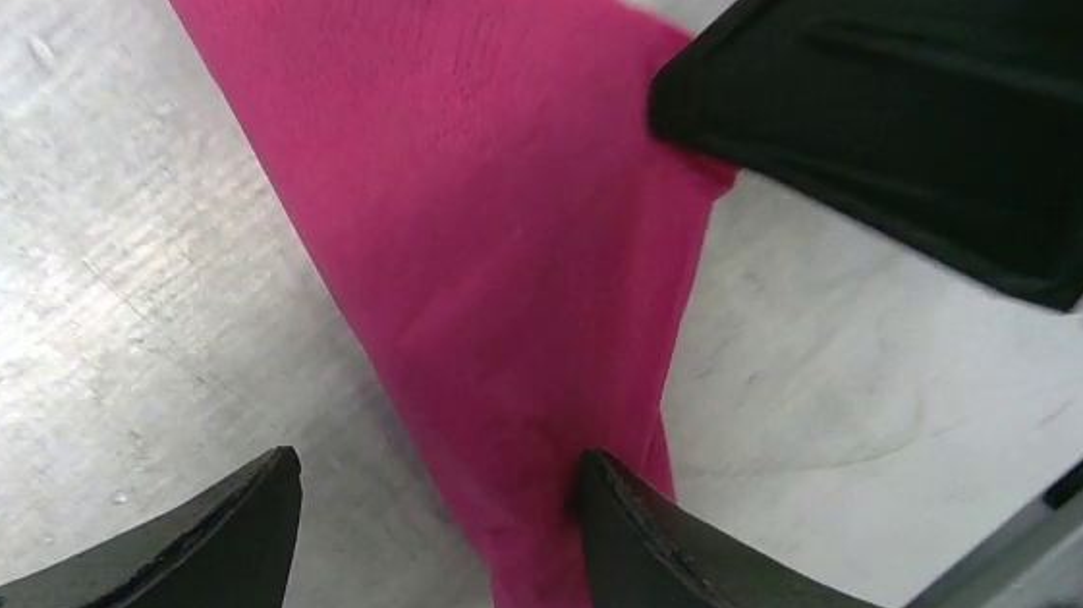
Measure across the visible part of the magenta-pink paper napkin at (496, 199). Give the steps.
Real span ≈ 6.9 cm
Edge pixels: (330, 289), (643, 121)
Span in pixels = sqrt((643 - 330)^2 + (289 - 121)^2) = 355 px
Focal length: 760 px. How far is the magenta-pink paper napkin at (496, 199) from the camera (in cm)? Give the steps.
Depth = focal length * real span / span in pixels = 760 * 6.9 / 355 = 14.8 cm
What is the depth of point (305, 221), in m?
0.147
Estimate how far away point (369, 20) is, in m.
0.138
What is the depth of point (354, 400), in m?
0.159
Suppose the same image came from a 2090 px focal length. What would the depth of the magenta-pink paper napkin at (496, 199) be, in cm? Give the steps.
Depth = focal length * real span / span in pixels = 2090 * 6.9 / 355 = 40.6 cm
